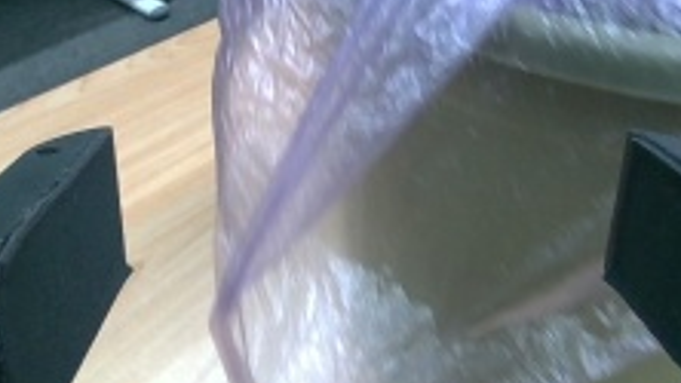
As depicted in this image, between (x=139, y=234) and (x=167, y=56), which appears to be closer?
(x=139, y=234)

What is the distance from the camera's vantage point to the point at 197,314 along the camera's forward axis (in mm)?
319

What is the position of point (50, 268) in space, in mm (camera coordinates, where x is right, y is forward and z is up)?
(-33, 74, -9)

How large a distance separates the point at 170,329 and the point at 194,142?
14.5 cm

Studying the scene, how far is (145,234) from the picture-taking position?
1.171 ft

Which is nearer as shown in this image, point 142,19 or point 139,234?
point 139,234

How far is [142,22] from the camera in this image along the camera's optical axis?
187.0cm

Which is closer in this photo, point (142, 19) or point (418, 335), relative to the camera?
point (418, 335)

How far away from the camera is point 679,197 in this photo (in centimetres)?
8.6

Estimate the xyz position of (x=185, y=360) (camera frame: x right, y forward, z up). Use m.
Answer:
(-0.070, 0.299, -0.075)

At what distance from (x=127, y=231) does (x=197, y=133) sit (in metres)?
0.09

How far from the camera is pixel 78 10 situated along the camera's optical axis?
191.9 centimetres

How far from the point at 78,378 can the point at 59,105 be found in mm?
225

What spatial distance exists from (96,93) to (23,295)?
0.42 m

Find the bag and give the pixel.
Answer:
[461,99]

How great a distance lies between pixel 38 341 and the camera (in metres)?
0.07

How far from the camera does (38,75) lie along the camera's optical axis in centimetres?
165.3

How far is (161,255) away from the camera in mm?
346
